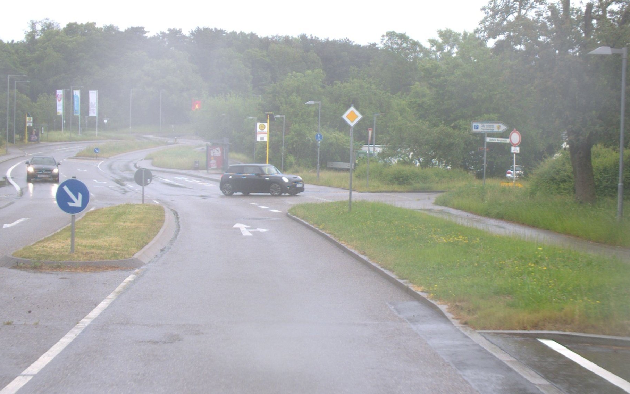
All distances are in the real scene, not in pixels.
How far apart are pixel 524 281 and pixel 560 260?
2.23 meters

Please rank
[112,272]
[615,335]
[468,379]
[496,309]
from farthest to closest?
[112,272] → [496,309] → [615,335] → [468,379]

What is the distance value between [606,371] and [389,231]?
48.0 ft

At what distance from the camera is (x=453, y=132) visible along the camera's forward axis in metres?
59.9

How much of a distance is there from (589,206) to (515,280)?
15.9m

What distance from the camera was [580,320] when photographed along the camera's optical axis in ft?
36.6

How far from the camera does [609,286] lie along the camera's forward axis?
43.6 feet

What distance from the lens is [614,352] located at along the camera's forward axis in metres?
10.4

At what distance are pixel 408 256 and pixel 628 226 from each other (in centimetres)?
660

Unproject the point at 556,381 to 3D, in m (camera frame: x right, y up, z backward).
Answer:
(1.83, -1.39, -9.05)

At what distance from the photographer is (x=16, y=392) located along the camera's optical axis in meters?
8.56

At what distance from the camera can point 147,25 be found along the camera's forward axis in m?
19.6

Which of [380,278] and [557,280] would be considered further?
[380,278]

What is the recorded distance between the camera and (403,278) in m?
16.7

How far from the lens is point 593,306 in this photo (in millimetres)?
11639

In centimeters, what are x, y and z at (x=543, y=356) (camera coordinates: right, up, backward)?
(216, -150, -1129)

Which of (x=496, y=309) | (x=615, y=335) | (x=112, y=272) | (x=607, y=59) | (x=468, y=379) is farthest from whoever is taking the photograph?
(x=607, y=59)

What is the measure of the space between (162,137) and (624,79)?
1524cm

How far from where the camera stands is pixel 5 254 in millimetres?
21981

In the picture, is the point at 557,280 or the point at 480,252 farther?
the point at 480,252

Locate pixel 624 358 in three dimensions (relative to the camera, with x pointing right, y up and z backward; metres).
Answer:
(2.64, -1.37, -10.16)

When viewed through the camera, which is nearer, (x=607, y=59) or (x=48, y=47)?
(x=48, y=47)

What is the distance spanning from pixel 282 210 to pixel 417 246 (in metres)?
18.9
